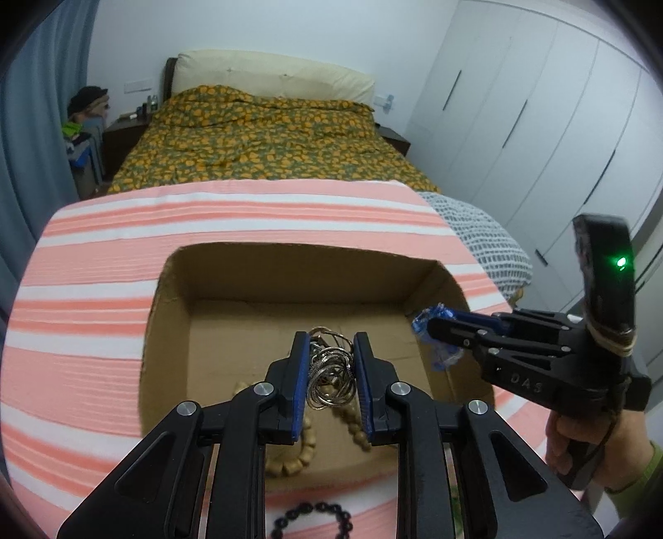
Given 1 ft, is the blue beads near column 422, row 321 nearer the camera than that? Return a boolean. true
What's the front-to-back distance from pixel column 176, row 332 to pixel column 237, row 165, relative to the camera? No need to be exact. 3 ft
Tell me the distance from the viewpoint to pixel column 320, row 113. No need to be exact. 5 ft
